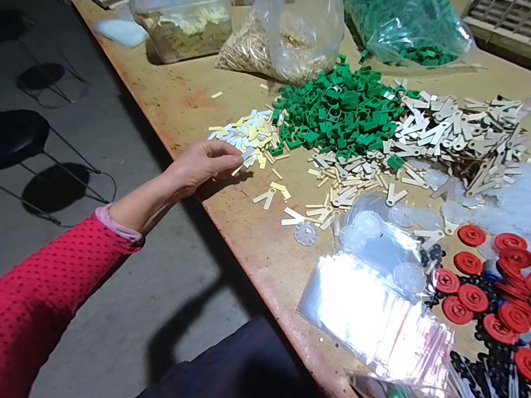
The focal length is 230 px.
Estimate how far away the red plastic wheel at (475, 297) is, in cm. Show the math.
Edge pixels: (459, 287), (487, 308)
Physical size ≈ 4.6 cm
Size in pixels = √((487 - 459)² + (308 - 287)²) = 35 px
Distance = focal length · physical size / size in pixels = 230 · 4.6 / 35 = 30.2 cm
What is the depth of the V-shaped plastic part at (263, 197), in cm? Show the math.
Edge pixels: (272, 188), (263, 209)
Physical size ≈ 4.1 cm
Size in pixels = √((272 - 263)² + (209 - 188)²) = 23 px
Distance = focal length · physical size / size in pixels = 230 · 4.1 / 23 = 41.0 cm
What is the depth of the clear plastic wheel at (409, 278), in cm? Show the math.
Edge pixels: (392, 278), (426, 278)
Physical size ≈ 4.7 cm
Size in pixels = 426 - 392 = 34 px
Distance = focal length · physical size / size in pixels = 230 · 4.7 / 34 = 31.8 cm
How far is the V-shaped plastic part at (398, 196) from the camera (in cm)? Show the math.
Edge pixels: (394, 185), (385, 202)
Physical size ≈ 3.3 cm
Size in pixels = √((394 - 385)² + (202 - 185)²) = 19 px
Distance = focal length · physical size / size in pixels = 230 · 3.3 / 19 = 39.9 cm
